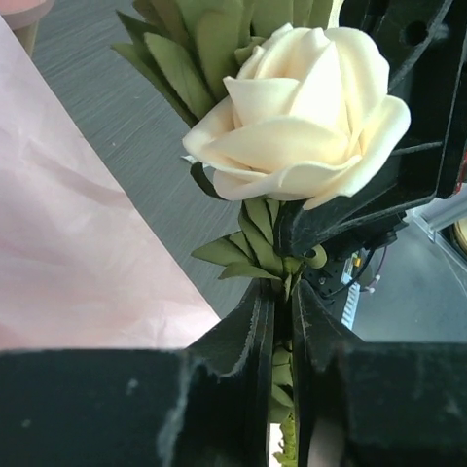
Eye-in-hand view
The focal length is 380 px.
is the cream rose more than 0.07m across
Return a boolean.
false
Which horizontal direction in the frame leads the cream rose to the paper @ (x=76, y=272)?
left
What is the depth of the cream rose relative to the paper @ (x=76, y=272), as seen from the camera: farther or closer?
closer
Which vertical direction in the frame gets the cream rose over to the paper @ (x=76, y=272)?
down
